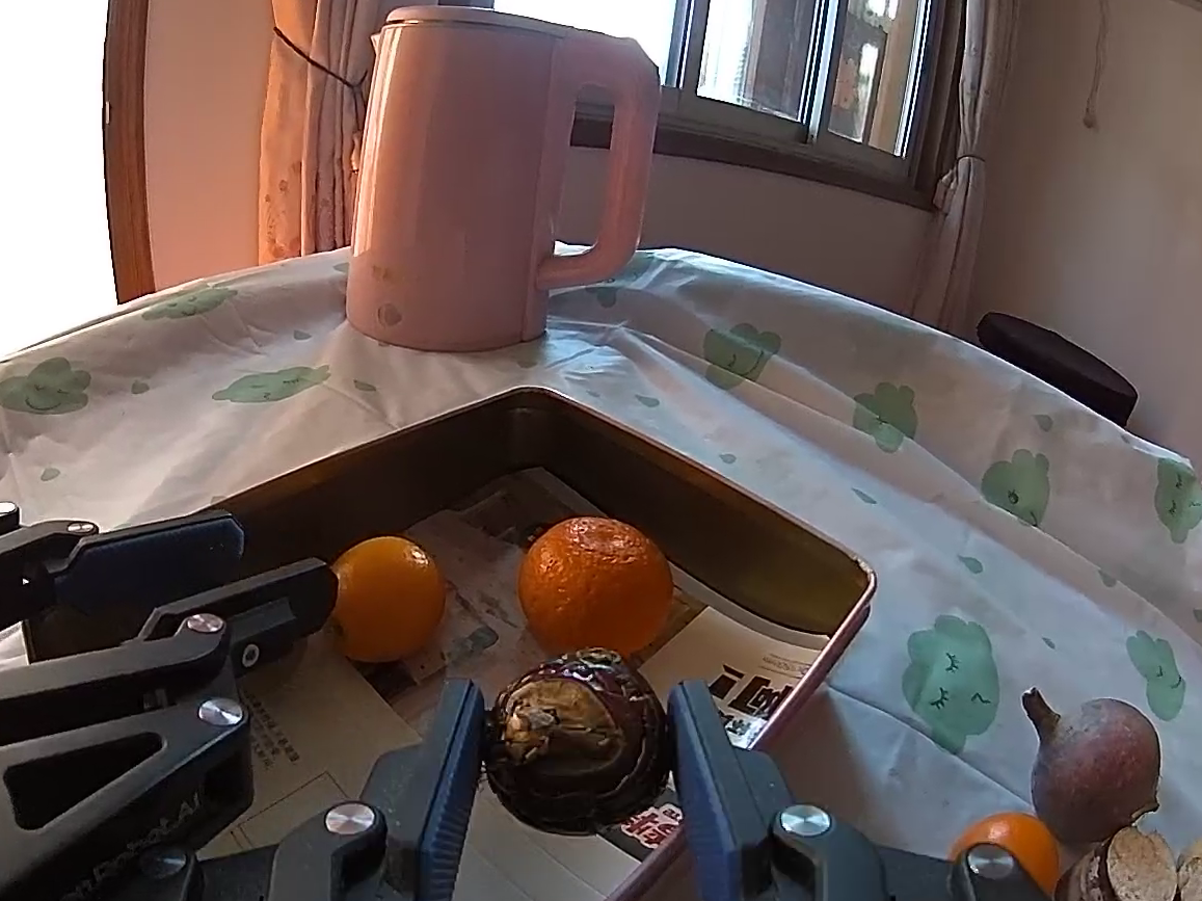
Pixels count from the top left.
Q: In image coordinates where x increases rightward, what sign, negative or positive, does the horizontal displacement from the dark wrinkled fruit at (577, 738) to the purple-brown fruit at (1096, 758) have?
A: positive
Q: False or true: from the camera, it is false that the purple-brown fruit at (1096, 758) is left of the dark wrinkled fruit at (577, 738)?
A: true
